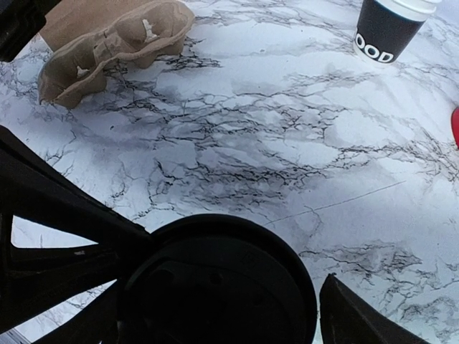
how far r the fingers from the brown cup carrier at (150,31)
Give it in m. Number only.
0.33
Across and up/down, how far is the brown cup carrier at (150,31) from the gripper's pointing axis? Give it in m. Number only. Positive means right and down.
-0.10, -0.13
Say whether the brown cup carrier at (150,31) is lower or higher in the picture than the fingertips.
higher
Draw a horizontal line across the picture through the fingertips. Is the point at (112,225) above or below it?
above
